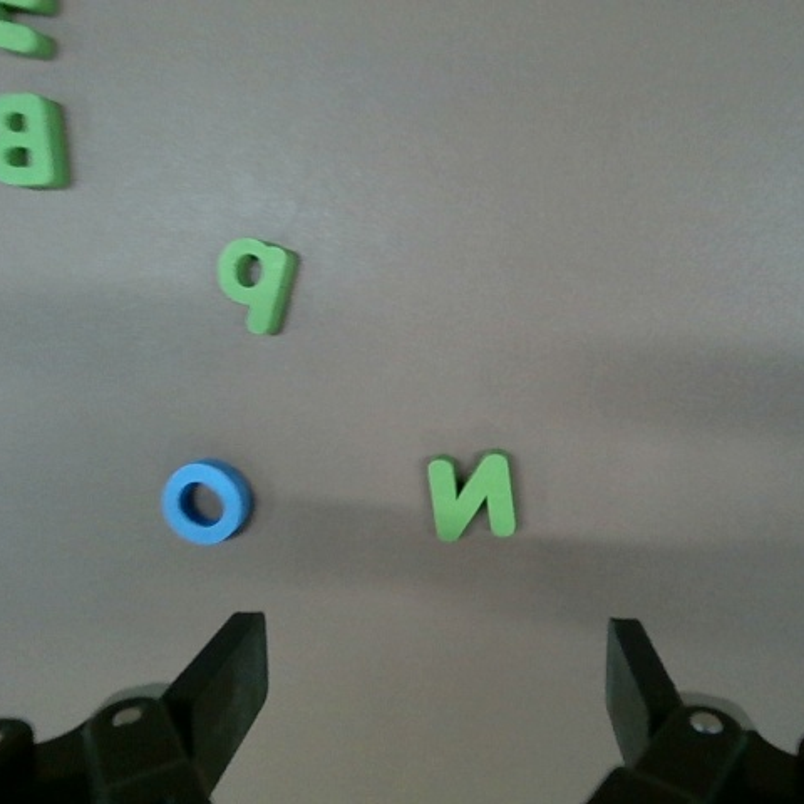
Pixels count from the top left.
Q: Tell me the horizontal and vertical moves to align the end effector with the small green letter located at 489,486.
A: Right: 1.5cm / up: 2.7cm
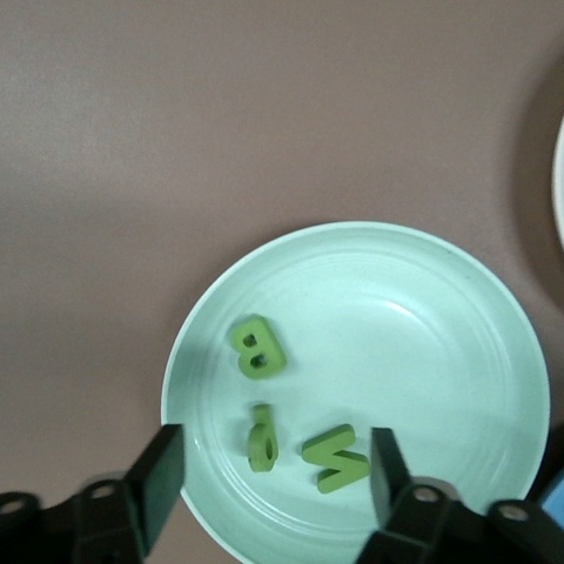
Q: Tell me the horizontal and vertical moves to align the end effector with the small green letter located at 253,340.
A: Left: 1.8cm / up: 2.7cm
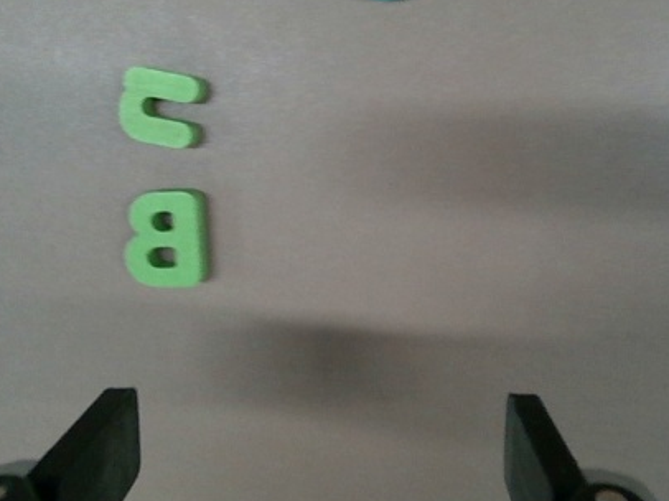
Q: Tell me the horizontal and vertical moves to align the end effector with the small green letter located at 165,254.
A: Left: 5.6cm / up: 3.4cm
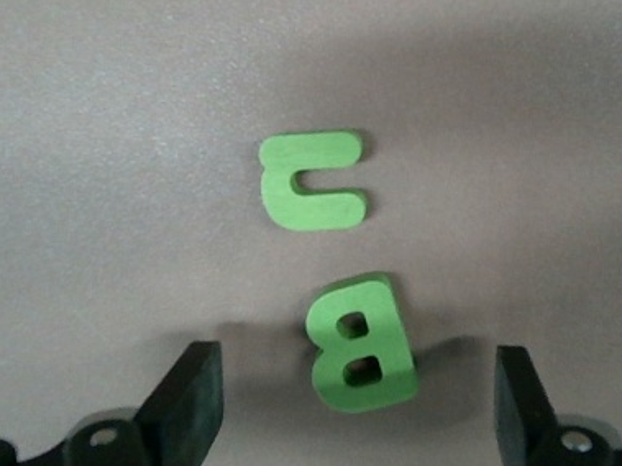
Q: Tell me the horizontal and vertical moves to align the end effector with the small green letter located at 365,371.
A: Right: 0.2cm / up: 0.6cm
